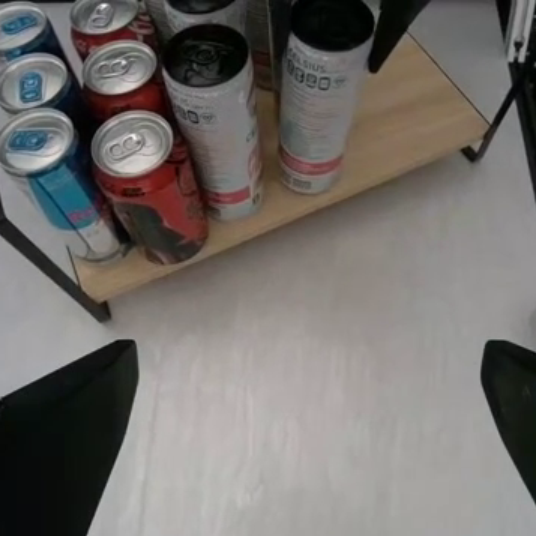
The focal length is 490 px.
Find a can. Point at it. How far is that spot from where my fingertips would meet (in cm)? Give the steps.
Where the fingertips would meet: at (306, 359), depth ~ 11.0 cm
Can: at (328, 104), depth ~ 33.6 cm
Forward = object depth - fingertip depth = 33.6 - 11.0 = 22.6 cm
Right of the fingertips ~ 3.6 cm
Down from the fingertips ~ -13.7 cm
Distance = sqrt(forward**2 + right**2 + down**2) = sqrt(22.6**2 + 3.6**2 + (-13.7)**2) = 26.7 cm
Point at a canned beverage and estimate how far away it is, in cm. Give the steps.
Location: (207, 66)
Edge pixels: (179, 126), (255, 117)
Size in pixels = sqrt((255 - 179)**2 + (126 - 117)**2) = 77 px
Real size ~ 5.1 cm
Depth = focal length * real size / size in pixels = 490 * 5.1 / 77 = 32.5 cm
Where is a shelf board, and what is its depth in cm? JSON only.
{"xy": [418, 122], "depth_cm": 46.3}
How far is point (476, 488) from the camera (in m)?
0.369
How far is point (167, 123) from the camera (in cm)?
31.9
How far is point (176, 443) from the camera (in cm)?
39.5
